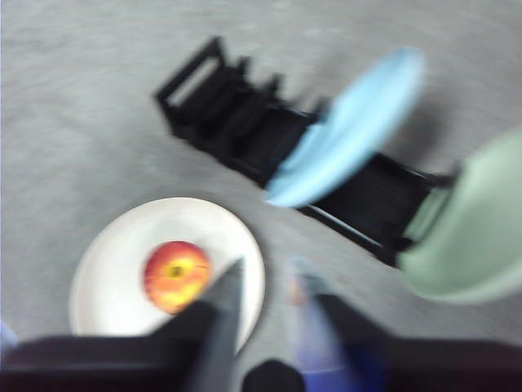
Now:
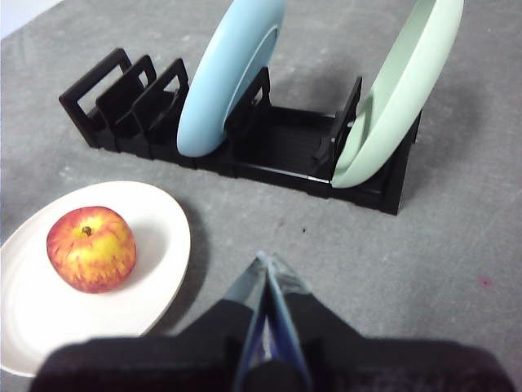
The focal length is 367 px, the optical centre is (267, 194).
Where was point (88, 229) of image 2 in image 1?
[178, 269]
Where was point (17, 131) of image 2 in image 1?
[98, 91]
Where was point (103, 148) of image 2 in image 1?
[186, 140]
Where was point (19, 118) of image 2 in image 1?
[99, 72]
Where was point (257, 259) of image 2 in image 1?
on the gripper
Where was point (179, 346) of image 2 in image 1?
on the gripper
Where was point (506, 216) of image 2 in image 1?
out of view
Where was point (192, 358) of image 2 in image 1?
on the gripper
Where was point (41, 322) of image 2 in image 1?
[127, 323]
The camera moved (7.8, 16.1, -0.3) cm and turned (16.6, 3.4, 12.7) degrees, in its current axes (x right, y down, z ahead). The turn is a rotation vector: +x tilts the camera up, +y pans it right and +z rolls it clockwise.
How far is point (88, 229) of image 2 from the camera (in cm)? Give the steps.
Match in image 1: (178, 269)
Lens distortion: small
Corrected for the turn = (178, 269) rotated by (-16.6, -3.4, -12.7) degrees = (177, 416)
Disparity in y = 416 - 229 = 187 px
Pixels from centre = 416 - 194 = 222 px
Depth = (focal length * move down - pixels from centre * move ahead) / disparity = (367 * 16.1 - 222 * (-0.3)) / 187 = (5908.7 - (-66.6)) / 187 = 5975.3 / 187 = 32.0 cm
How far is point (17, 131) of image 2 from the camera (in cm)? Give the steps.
Match in image 1: (98, 91)
Lens distortion: small
Corrected for the turn = (98, 91) rotated by (-16.6, -3.4, -12.7) degrees = (68, 240)
Disparity in y = 240 - 131 = 109 px
Pixels from centre = 240 - 194 = 46 px
Depth = (focal length * move down - pixels from centre * move ahead) / disparity = (367 * 16.1 - 46 * (-0.3)) / 109 = (5908.7 - (-13.8)) / 109 = 5922.5 / 109 = 54.3 cm
